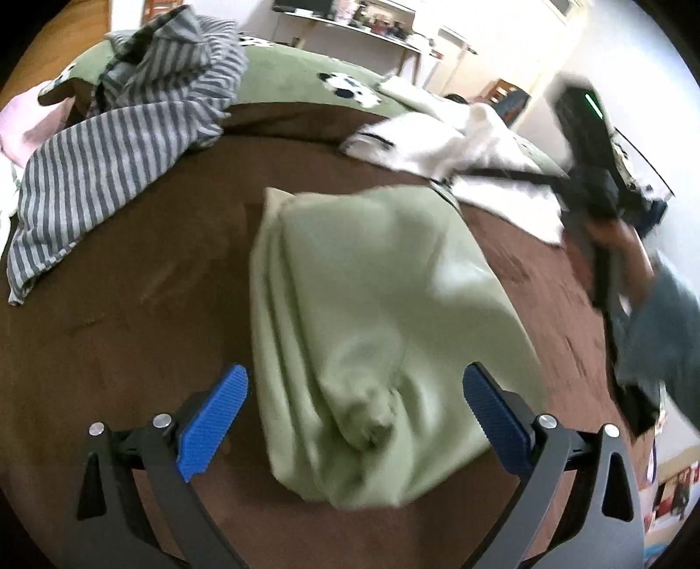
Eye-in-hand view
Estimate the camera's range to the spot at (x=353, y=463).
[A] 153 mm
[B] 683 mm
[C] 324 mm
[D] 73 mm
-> A
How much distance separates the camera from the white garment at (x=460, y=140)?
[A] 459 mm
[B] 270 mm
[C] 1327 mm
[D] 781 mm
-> A
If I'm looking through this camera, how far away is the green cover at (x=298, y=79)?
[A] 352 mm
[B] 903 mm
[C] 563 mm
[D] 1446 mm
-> A
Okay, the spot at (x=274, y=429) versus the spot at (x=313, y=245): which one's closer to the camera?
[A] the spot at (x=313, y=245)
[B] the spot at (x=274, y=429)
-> B
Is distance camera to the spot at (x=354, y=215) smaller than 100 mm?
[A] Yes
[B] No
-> B
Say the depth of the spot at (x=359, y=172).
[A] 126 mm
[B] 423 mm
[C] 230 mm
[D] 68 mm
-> B
